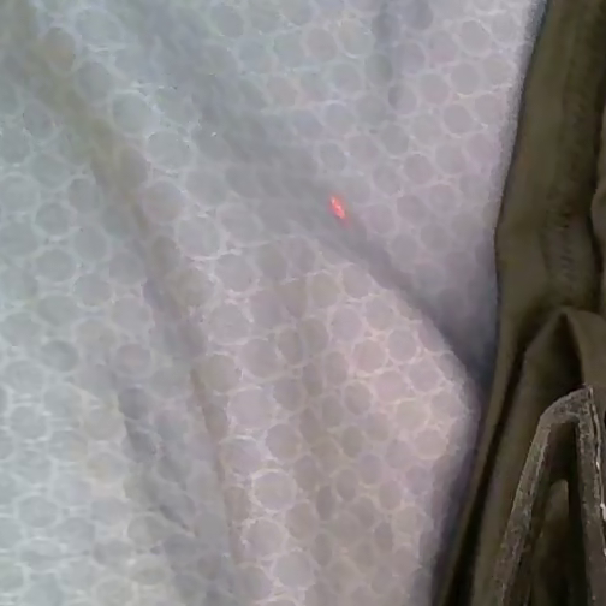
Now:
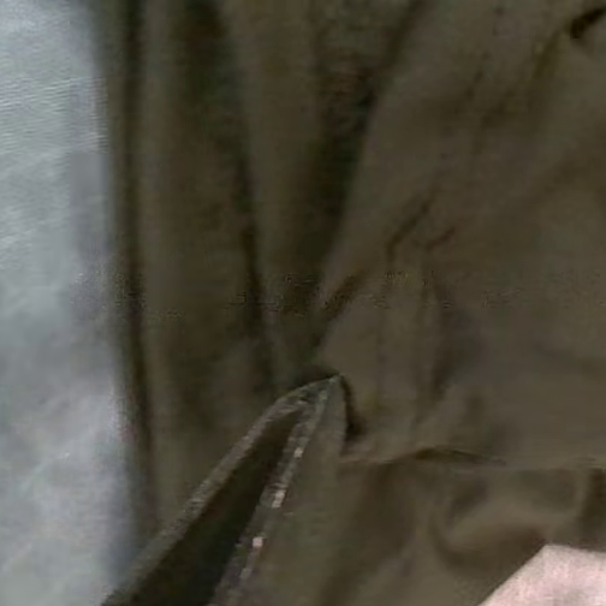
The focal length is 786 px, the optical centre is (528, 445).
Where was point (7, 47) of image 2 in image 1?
[430, 400]
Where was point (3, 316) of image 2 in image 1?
[393, 551]
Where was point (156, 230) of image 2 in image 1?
[485, 506]
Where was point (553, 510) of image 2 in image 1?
out of view
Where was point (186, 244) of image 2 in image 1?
[499, 516]
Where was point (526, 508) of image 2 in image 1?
out of view
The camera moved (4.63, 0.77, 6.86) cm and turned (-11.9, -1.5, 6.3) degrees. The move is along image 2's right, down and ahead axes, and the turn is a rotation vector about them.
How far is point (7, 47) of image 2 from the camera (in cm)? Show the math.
Match in image 1: (430, 400)
Lens distortion: small
Corrected for the turn = (430, 400) rotated by (11.9, 1.5, -6.3) degrees = (434, 243)
Disparity in x = 434 - 7 = 427 px
Pixels from centre = 434 - 528 = -94 px
Depth = (focal length · move right - pixels from centre · move ahead) / disparity = (786 · 4.63 - (-94) · 6.86) / 427 = (3639.18 - (-644.84)) / 427 = 4284.02 / 427 = 10.0 cm
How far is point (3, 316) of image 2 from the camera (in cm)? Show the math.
Match in image 1: (393, 551)
Lens distortion: small
Corrected for the turn = (393, 551) rotated by (11.9, 1.5, -6.3) degrees = (418, 400)
Disparity in x = 418 - 3 = 415 px
Pixels from centre = 418 - 528 = -110 px
Depth = (focal length · move right - pixels from centre · move ahead) / disparity = (786 · 4.63 - (-110) · 6.86) / 415 = (3639.18 - (-754.6)) / 415 = 4393.78 / 415 = 10.6 cm
